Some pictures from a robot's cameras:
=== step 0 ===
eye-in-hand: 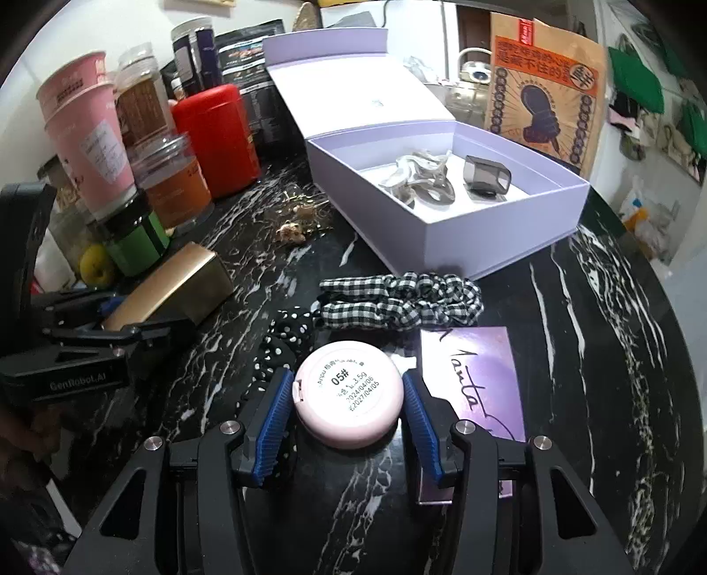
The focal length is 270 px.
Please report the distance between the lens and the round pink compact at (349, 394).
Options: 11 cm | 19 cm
11 cm
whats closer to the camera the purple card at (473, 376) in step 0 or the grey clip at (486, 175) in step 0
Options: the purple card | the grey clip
the purple card
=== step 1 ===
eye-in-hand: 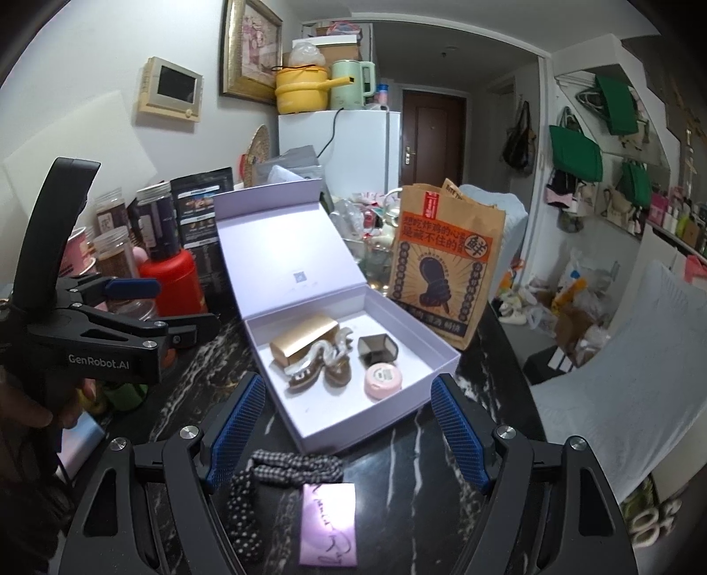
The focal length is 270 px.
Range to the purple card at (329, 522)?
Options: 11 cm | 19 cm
19 cm
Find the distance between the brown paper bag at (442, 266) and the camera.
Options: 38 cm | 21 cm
38 cm
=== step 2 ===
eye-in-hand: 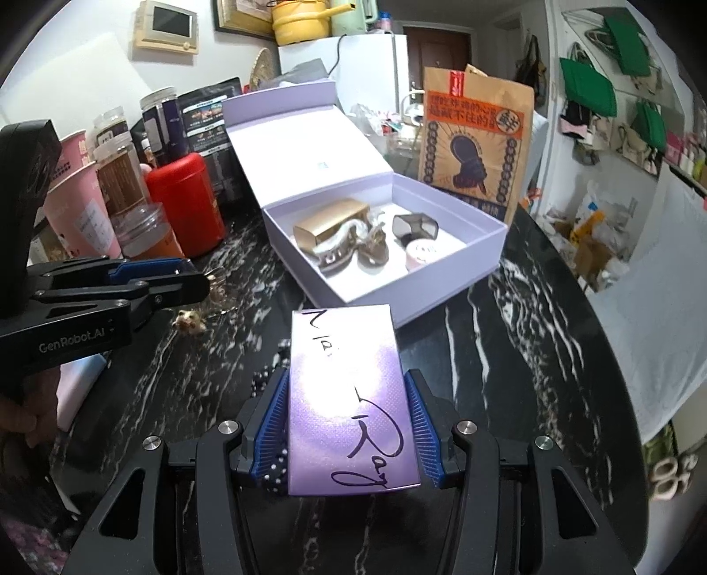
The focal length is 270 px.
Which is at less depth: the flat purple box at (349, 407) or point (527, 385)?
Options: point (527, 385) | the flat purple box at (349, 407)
the flat purple box at (349, 407)
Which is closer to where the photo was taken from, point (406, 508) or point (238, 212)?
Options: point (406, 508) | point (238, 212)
point (406, 508)
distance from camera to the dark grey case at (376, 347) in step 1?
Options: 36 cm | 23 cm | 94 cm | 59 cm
36 cm
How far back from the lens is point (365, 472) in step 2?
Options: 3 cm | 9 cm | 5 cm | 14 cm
9 cm
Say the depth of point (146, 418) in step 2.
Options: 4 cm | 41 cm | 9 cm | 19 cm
19 cm
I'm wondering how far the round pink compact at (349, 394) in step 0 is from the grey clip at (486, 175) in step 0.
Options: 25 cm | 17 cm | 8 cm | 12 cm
25 cm
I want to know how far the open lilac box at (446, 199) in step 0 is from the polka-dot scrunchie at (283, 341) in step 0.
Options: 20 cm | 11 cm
20 cm
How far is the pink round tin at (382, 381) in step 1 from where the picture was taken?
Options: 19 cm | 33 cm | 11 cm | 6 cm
33 cm
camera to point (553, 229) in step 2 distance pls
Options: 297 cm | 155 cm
155 cm
